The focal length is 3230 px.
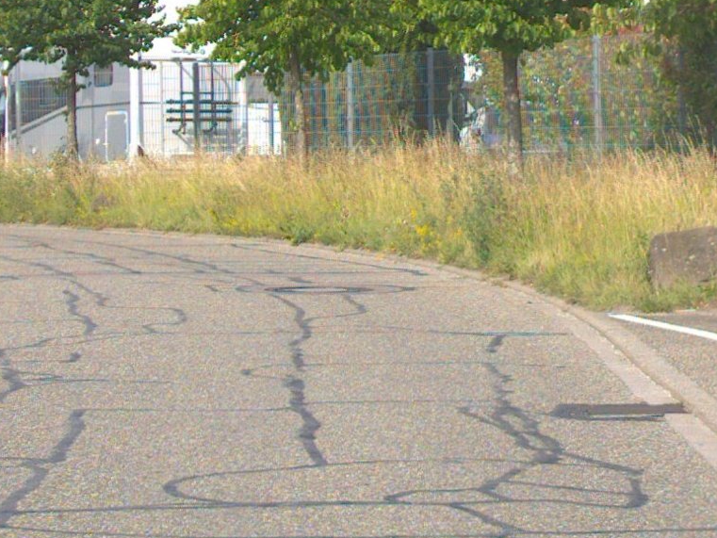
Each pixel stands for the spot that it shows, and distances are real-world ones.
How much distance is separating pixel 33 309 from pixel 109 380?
5.83 metres

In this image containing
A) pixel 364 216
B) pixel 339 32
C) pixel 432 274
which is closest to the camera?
pixel 432 274

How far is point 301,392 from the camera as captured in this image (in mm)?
16624

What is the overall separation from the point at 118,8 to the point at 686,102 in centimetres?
1090

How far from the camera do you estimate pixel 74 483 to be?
12.7m

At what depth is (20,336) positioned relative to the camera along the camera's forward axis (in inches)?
803

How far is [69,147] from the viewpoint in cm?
4730

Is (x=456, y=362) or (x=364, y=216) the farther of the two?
(x=364, y=216)

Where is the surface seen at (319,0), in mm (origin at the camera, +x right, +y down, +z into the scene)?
(-450, -3104, 37509)

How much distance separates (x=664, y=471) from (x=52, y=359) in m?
6.19

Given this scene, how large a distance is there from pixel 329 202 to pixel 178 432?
2056 cm

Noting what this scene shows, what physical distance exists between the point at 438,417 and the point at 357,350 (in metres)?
4.01

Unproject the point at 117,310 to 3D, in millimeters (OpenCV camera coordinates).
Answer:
(-1705, 288, 22802)

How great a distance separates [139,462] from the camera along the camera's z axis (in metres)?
13.4

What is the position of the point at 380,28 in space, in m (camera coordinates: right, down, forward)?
(0.25, -2.79, 37.69)

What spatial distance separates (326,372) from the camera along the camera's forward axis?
58.7 feet

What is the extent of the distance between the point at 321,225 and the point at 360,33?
12.9 feet

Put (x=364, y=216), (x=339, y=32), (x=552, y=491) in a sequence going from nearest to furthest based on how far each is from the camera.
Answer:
(x=552, y=491) < (x=364, y=216) < (x=339, y=32)

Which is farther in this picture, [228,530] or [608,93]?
[608,93]

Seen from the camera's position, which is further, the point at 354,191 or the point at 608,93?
the point at 608,93

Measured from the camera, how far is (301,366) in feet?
59.6

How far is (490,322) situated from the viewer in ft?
71.4

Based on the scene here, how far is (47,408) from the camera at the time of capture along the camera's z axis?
1565 centimetres
